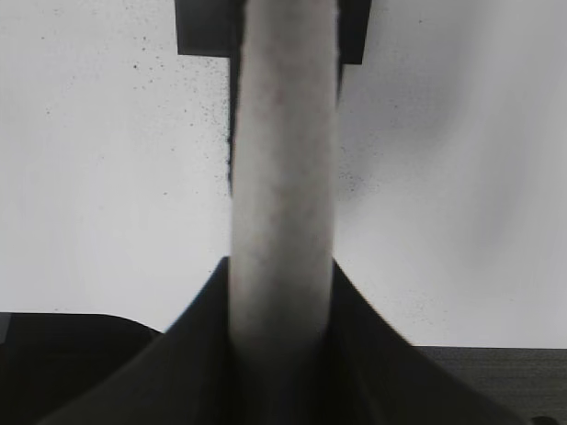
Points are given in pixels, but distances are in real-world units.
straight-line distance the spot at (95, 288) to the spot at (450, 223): 208 millimetres
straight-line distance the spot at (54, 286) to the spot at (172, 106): 138 millimetres
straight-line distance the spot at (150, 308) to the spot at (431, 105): 199 millimetres
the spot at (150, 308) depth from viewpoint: 279 millimetres
